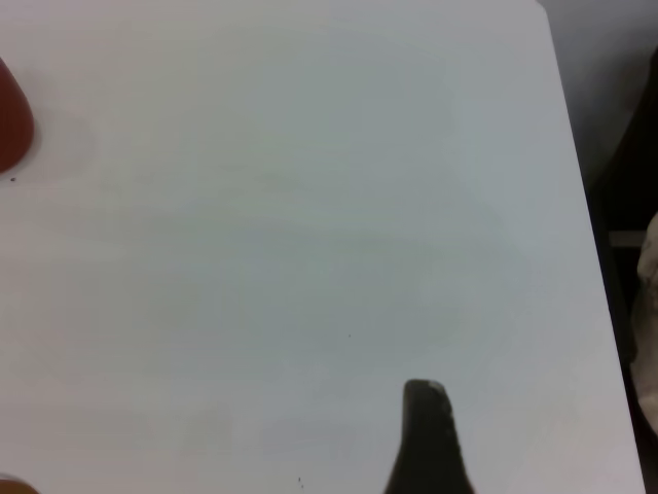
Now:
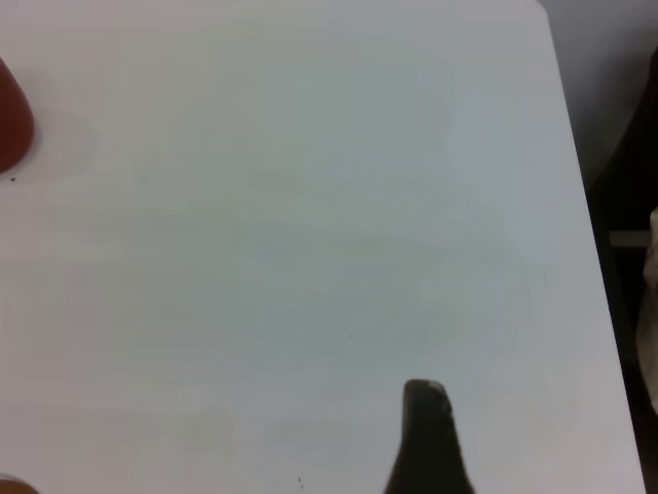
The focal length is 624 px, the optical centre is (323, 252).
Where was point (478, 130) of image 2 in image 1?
[477, 130]
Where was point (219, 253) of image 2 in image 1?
[218, 253]
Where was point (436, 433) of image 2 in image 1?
on the gripper
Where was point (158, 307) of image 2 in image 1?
[158, 306]
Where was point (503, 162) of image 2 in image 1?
[502, 162]
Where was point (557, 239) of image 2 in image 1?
[556, 239]
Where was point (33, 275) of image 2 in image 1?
[32, 274]
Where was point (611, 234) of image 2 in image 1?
[610, 234]
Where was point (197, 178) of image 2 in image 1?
[197, 178]
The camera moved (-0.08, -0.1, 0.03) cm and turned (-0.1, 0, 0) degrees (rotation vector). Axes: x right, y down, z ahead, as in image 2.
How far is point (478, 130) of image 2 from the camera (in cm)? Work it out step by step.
Match in image 1: (477, 130)
Lens distortion: small
Without the rotation = (477, 130) rotated by (0.1, 0, 0) degrees = (477, 129)
Disparity in x = 477 - 478 = -1 px, too small to triangulate
Depth ≈ 58.6 cm
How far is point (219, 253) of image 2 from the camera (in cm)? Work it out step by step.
Match in image 1: (218, 253)
Lens distortion: small
Without the rotation = (218, 253) rotated by (0.1, 0, 0) degrees = (218, 252)
Disparity in x = 218 - 219 = -1 px, too small to triangulate
Depth ≈ 49.5 cm
